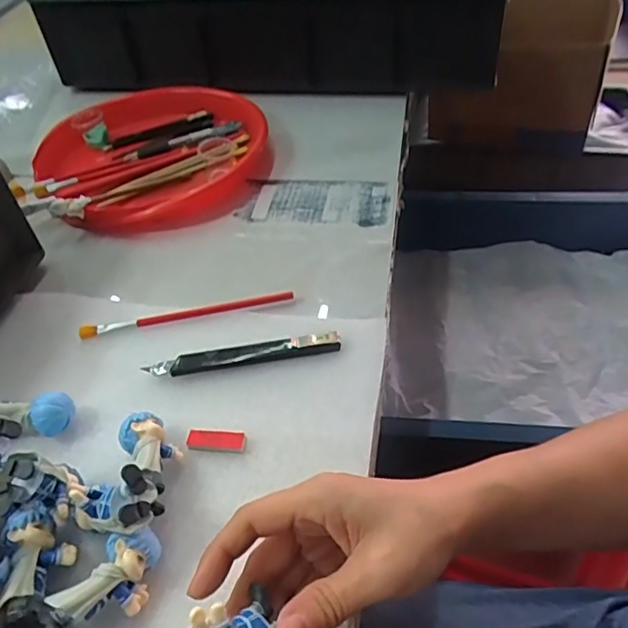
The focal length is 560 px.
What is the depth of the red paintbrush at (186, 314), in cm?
44.5
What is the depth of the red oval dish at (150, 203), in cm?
61.5
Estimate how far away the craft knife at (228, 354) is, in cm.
40.6
